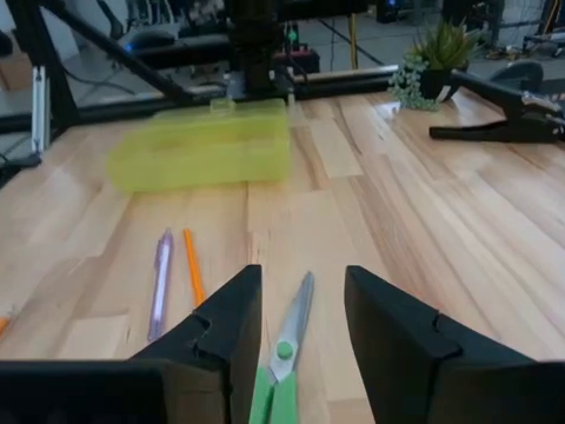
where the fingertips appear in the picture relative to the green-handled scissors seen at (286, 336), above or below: above
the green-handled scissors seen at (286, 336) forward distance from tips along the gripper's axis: 11.7 cm
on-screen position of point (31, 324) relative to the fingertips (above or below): below
